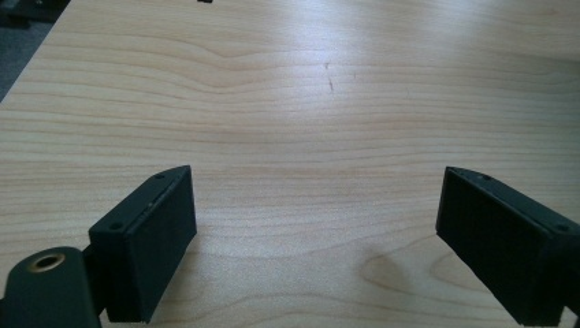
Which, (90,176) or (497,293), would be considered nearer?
(497,293)

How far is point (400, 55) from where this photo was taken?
7.48 inches

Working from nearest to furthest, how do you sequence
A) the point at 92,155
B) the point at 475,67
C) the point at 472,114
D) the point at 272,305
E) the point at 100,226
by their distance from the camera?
the point at 100,226 < the point at 272,305 < the point at 92,155 < the point at 472,114 < the point at 475,67

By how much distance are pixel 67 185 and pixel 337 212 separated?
0.343 ft

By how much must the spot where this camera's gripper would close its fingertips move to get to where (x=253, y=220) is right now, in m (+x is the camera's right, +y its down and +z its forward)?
(-0.023, 0.014, 0.000)

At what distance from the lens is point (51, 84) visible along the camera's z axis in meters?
0.137

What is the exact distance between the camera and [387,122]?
0.154 m

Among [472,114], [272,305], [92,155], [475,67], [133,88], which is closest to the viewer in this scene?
[272,305]

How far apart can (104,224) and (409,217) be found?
109 mm

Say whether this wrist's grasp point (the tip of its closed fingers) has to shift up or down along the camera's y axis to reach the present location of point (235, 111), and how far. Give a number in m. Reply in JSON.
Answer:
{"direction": "up", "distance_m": 0.033}

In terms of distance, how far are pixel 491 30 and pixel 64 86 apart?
284mm

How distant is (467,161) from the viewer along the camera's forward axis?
0.480ft

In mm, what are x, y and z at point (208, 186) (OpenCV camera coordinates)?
(-33, 9, 119)

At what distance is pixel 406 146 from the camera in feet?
0.479

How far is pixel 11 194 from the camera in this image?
10.7 centimetres

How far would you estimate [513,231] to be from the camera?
0.224ft

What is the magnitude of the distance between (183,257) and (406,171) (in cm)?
10.2

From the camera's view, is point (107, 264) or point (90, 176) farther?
point (90, 176)

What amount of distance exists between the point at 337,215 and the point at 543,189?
10.7 centimetres

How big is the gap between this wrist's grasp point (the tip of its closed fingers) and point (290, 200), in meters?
0.014

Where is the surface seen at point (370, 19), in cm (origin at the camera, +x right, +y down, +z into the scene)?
(5.7, -10.3, 20.9)

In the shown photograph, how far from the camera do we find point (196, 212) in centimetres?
11.3

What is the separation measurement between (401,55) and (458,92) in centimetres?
4.2

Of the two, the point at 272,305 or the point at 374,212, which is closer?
the point at 272,305

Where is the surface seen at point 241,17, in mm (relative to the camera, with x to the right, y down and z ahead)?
(-31, -94, 189)

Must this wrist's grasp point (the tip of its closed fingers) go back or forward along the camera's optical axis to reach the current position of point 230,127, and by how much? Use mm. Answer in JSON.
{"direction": "forward", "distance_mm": 24}

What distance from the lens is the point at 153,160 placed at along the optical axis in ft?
0.402
